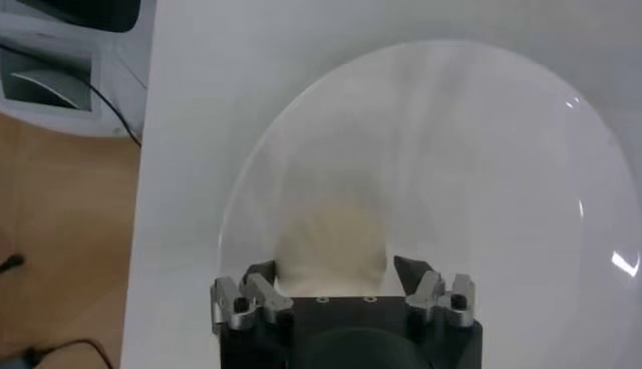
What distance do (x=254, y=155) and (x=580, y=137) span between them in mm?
233

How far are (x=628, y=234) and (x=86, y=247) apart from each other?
1.157 metres

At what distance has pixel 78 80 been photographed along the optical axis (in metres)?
0.703

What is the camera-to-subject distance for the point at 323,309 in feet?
0.508

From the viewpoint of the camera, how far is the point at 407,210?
0.245m

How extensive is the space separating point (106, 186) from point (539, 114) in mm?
1042

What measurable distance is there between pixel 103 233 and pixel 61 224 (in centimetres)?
11.6

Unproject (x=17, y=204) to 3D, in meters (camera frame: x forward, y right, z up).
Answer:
(0.912, -0.853, -0.037)

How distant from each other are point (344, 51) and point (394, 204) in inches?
4.54

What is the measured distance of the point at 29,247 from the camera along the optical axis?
3.039ft

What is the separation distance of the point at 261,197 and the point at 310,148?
0.046 meters

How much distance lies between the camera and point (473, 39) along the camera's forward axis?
245mm

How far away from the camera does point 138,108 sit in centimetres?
73.6

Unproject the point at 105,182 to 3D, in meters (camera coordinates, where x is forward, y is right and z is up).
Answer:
(0.933, -0.620, 0.022)

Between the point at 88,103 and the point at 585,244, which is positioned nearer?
the point at 585,244

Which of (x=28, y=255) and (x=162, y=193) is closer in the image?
(x=162, y=193)

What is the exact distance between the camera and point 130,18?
67.9cm

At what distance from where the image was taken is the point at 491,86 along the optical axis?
0.755 ft

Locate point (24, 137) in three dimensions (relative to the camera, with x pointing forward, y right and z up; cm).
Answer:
(89.6, -81.9, 14.5)

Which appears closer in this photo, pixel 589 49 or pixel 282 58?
pixel 282 58

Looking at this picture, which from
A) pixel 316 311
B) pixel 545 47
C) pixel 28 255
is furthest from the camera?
pixel 28 255

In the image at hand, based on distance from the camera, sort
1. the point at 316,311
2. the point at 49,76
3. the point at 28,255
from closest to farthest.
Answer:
1. the point at 316,311
2. the point at 49,76
3. the point at 28,255

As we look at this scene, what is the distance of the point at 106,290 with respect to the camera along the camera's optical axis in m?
0.961
